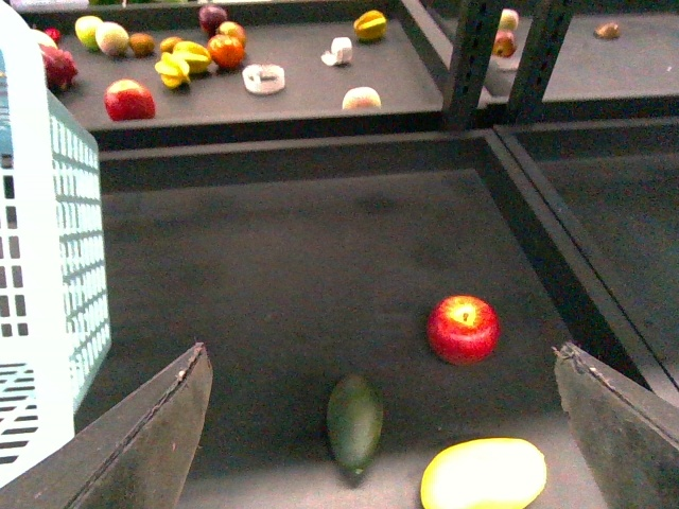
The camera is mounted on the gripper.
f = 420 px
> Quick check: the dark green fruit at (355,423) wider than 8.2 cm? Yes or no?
no
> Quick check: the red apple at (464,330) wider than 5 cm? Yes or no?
yes
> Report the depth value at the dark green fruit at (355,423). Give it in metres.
around 0.408 m
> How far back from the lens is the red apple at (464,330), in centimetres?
around 47.1 cm
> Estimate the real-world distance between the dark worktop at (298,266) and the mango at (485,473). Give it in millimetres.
around 353 mm
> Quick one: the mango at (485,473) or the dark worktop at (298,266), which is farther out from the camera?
the dark worktop
